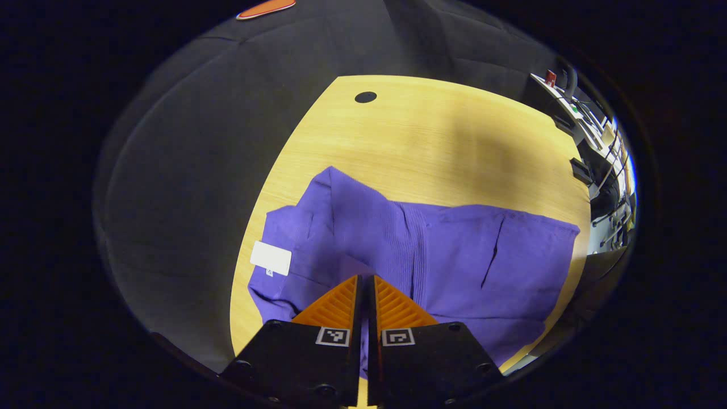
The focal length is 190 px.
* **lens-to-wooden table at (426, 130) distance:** 0.32 metres
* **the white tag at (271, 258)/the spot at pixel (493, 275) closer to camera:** The spot at pixel (493, 275)
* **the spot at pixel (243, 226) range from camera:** 0.33 metres
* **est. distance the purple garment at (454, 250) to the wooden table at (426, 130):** 0.26 metres
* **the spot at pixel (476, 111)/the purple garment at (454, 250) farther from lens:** The spot at pixel (476, 111)
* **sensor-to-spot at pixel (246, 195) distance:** 0.31 metres
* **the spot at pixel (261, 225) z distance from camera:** 0.33 metres
